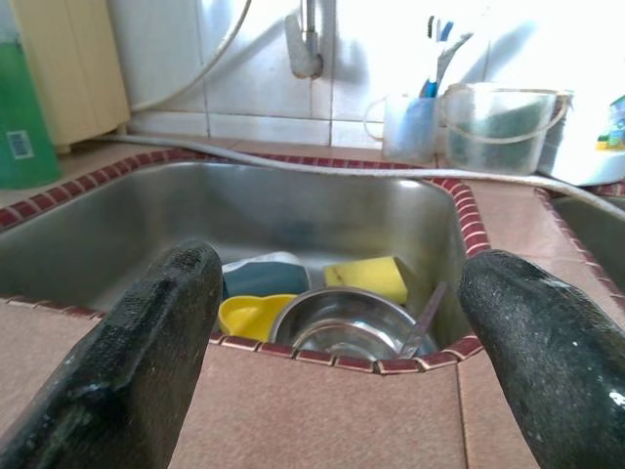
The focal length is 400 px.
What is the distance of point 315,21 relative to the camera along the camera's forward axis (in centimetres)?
49.4

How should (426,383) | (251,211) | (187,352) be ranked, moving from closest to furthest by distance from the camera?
(187,352)
(426,383)
(251,211)

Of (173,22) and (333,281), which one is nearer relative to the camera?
(333,281)

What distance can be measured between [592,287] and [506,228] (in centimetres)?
8.8

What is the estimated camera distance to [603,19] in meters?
0.363

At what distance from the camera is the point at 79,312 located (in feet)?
0.716

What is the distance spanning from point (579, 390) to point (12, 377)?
8.50 inches

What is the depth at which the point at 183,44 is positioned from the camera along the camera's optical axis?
542mm

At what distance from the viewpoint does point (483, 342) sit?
0.297 feet

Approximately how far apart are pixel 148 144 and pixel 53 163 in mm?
154

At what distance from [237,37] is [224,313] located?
37.2 centimetres

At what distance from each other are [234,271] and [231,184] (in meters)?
0.148

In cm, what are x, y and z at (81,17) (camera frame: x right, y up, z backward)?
(-28.2, 26.5, -47.3)

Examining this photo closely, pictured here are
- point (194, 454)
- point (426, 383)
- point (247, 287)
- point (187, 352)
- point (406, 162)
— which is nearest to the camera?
point (187, 352)

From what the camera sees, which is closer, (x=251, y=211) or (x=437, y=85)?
(x=437, y=85)

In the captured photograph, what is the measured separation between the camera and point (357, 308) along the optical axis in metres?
0.365

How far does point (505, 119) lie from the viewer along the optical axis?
385 millimetres

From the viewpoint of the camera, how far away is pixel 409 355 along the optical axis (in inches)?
12.84

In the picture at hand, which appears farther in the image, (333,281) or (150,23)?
(150,23)

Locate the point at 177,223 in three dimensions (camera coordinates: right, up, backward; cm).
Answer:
(-18.4, 1.5, -52.8)

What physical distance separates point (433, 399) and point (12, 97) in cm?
43.0

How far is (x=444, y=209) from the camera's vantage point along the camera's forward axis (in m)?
0.419

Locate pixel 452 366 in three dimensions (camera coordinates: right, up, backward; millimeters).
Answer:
(66, -63, -184)
